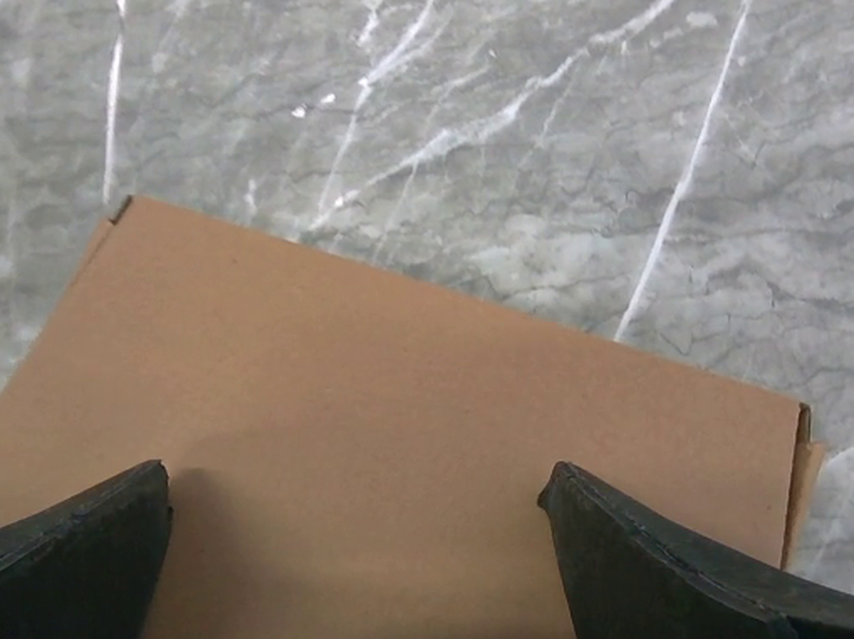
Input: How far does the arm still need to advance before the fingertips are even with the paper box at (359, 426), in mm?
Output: about 16 mm
